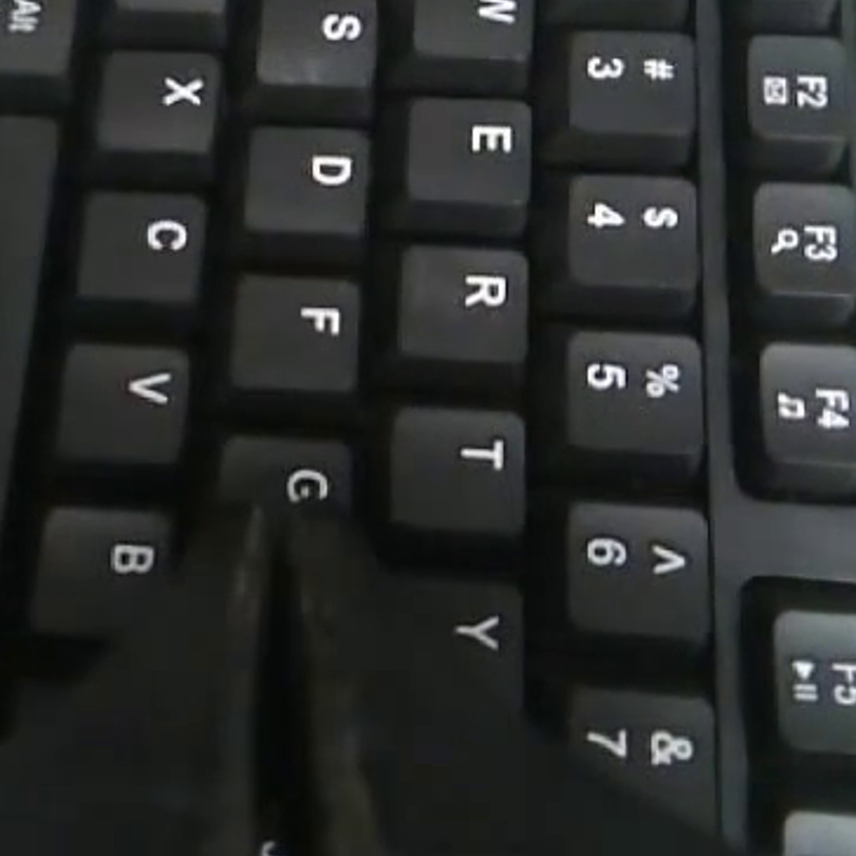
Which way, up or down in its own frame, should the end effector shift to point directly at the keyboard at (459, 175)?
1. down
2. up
2.
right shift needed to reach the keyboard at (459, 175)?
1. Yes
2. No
1.
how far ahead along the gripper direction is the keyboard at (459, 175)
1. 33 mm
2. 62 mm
1.
